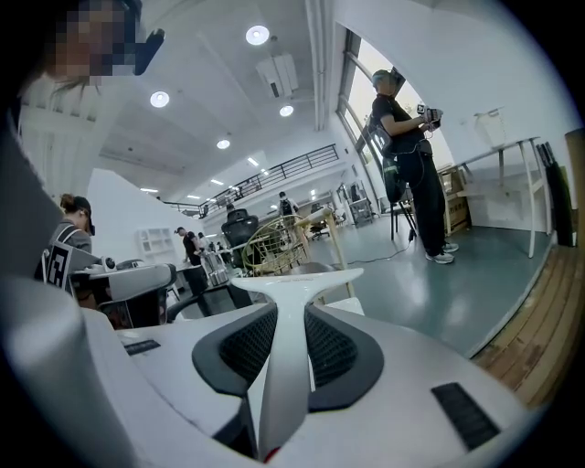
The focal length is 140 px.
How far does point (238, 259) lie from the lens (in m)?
1.81

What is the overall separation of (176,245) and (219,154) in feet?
15.91

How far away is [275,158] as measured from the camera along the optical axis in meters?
6.00

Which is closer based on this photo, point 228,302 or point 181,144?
point 228,302

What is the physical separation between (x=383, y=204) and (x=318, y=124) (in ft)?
14.41

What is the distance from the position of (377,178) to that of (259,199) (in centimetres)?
492.7

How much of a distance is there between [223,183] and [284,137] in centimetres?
390.4

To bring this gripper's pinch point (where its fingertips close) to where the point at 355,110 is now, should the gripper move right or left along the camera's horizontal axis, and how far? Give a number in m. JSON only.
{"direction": "right", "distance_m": 1.956}

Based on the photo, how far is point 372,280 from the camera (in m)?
1.17

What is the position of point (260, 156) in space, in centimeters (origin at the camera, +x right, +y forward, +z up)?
(-158.8, 602.3, 364.9)

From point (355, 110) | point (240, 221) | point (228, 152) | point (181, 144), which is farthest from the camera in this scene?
point (228, 152)

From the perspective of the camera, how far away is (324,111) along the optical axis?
14.076 ft

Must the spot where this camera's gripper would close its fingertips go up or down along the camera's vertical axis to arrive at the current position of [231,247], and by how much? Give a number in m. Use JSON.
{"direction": "down", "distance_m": 0.156}

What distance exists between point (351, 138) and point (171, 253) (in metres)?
7.05

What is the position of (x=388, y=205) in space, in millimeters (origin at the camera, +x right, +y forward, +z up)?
(3092, 3914, 891)

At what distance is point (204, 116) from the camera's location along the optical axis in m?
3.56

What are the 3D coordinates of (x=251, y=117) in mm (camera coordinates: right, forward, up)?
(-1648, 4420, 4604)

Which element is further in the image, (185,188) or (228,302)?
(185,188)

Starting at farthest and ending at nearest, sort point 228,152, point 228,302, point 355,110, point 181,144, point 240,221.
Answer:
point 228,152
point 181,144
point 355,110
point 240,221
point 228,302

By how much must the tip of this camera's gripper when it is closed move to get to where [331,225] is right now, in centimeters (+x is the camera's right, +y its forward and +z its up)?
(15.7, 41.9, 8.1)

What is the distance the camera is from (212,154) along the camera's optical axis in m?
5.57

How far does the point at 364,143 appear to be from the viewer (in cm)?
373.2

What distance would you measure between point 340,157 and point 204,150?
6241 mm

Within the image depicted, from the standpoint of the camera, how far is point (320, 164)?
18.345 ft

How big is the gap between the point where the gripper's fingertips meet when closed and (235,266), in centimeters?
201.2

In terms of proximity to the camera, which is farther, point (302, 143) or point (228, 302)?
point (302, 143)

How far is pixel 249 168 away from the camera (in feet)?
20.53
